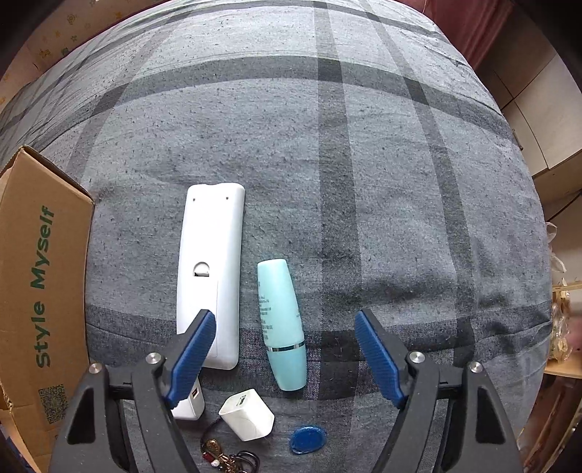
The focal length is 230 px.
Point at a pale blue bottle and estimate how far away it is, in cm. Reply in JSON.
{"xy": [282, 324], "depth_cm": 13.0}
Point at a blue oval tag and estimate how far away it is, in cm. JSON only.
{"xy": [307, 438], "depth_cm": 12.5}
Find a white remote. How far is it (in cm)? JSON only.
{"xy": [211, 269], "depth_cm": 14.1}
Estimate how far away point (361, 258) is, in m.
0.15
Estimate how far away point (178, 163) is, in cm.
16.6
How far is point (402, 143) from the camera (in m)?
0.17
